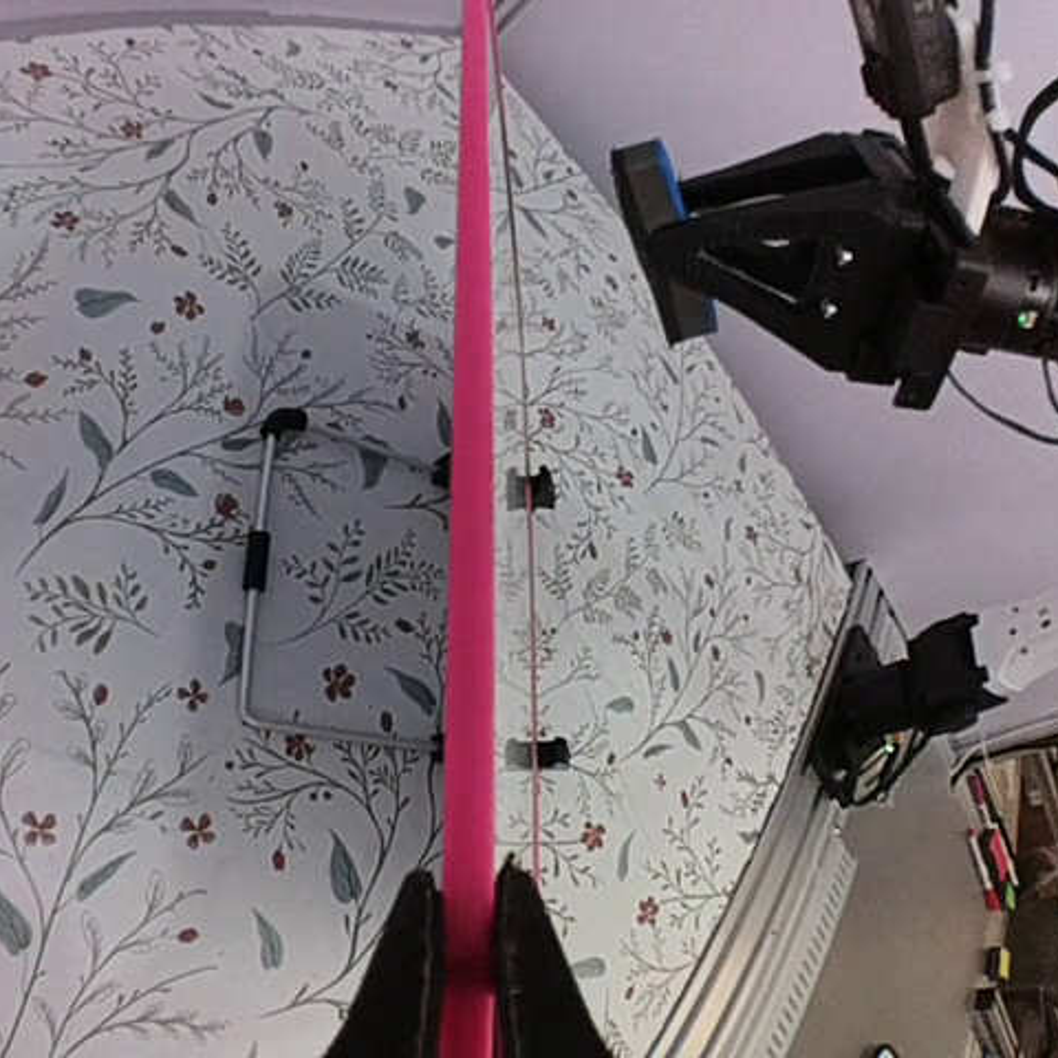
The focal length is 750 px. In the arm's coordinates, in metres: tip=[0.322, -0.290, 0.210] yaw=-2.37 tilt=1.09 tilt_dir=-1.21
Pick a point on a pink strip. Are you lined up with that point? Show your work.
Pink strip: at (468, 803)
Where the gripper would land if lowered straight down: (129, 874)
Offset right in the picture: about -0.009 m (as if seen from straight overhead; perspective puts the point's pixel right of the landing spot)
Offset up in the picture: about 0.012 m
Picture right, in the arm's axes = (cos(yaw), sin(yaw)) = (cos(-2.37), sin(-2.37)) = (-0.717, -0.697)
Picture up, in the arm's axes = (-sin(yaw), cos(yaw)) = (0.697, -0.717)
Move = offset right * picture right + offset up * picture up = -0.009 * (-0.717, -0.697) + 0.012 * (0.697, -0.717) = (0.015, -0.002) m
Target = tip + move = (0.322, -0.290) + (0.015, -0.002) = (0.337, -0.292) m
Distance to move = sqrt(0.015^2 + (-0.002)^2) = 0.015 m
Lined up (within 0.02 m)? 0.015 < 0.02, so yes
